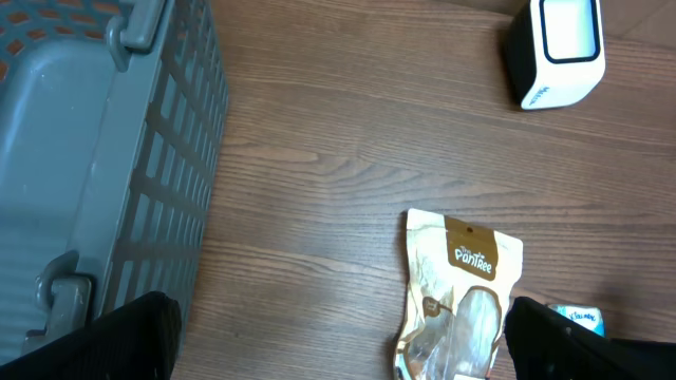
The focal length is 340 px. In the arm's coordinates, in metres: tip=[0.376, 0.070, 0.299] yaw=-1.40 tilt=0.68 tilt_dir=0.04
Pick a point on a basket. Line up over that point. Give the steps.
Basket: pixel (116, 198)
Where the gripper would land: (311, 277)
Offset right in the picture ≈ -0.091 m
Offset up in the picture ≈ 0.040 m
Picture right, in the arm's axes = (cos(yaw), sin(yaw)) = (cos(-1.40), sin(-1.40)) = (0.170, -0.985)
Picture up, in the arm's axes = (-sin(yaw), cos(yaw)) = (0.985, 0.170)
Move = offset right × picture right + offset up × picture up = -0.091 × (0.170, -0.985) + 0.040 × (0.985, 0.170) = (0.024, 0.096) m
Goal = tip + move = (0.376, 0.070) + (0.024, 0.096) = (0.400, 0.166) m
Length of the move = √(0.024² + 0.096²) = 0.099 m
Lined up to begin with (within 0.02 m)? 0.099 ≥ 0.02, so no
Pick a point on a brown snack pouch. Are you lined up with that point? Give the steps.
Brown snack pouch: pixel (466, 258)
Where the gripper would land: (311, 277)
Offset right in the picture ≈ 0.166 m
Offset up in the picture ≈ 0.022 m
Picture right, in the arm's axes = (cos(yaw), sin(yaw)) = (cos(-1.40), sin(-1.40)) = (0.170, -0.985)
Picture up, in the arm's axes = (-sin(yaw), cos(yaw)) = (0.985, 0.170)
Move = offset right × picture right + offset up × picture up = 0.166 × (0.170, -0.985) + 0.022 × (0.985, 0.170) = (0.050, -0.160) m
Goal = tip + move = (0.376, 0.070) + (0.050, -0.160) = (0.426, -0.090) m
Length of the move = √(0.050² + (-0.160)²) = 0.168 m
Lined up (within 0.02 m)? 0.168 ≥ 0.02, so no
